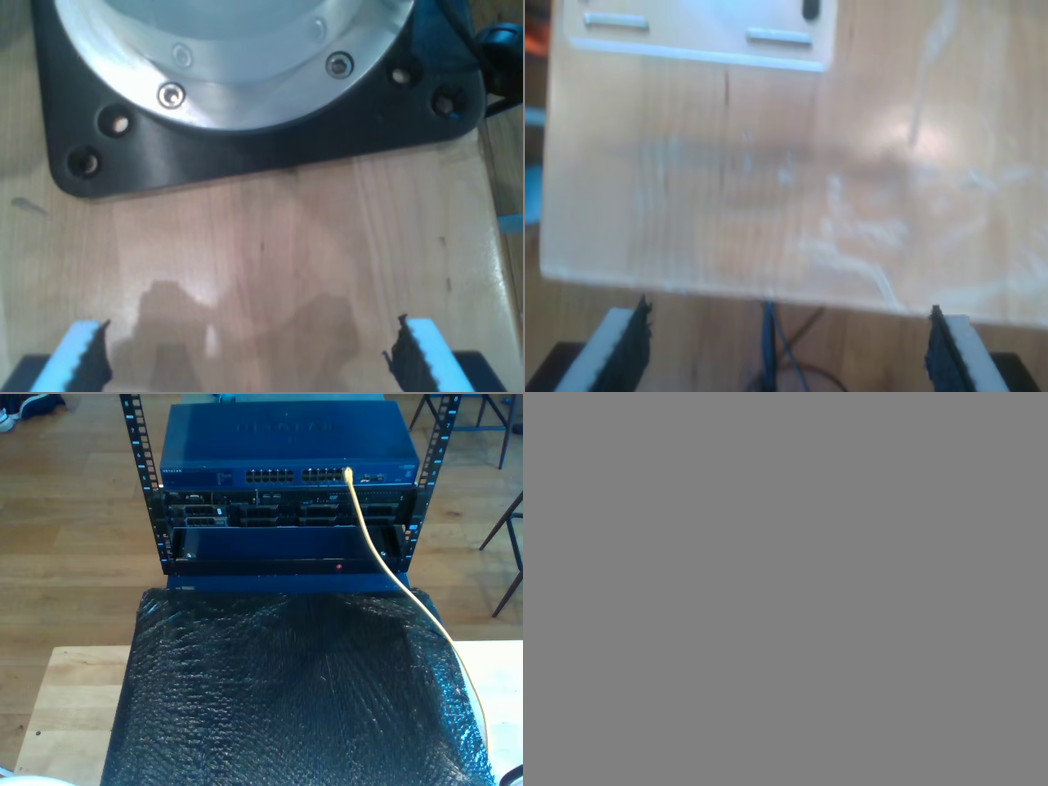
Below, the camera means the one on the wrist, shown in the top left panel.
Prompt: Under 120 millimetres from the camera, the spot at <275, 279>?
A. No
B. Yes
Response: A.

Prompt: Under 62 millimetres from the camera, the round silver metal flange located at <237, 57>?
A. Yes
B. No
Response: B.

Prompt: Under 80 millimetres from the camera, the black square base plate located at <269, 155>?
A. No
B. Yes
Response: A.

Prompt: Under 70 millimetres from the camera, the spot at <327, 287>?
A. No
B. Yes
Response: A.

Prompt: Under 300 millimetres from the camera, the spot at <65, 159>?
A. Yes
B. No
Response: A.

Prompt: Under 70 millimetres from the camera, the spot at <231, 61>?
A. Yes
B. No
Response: B.

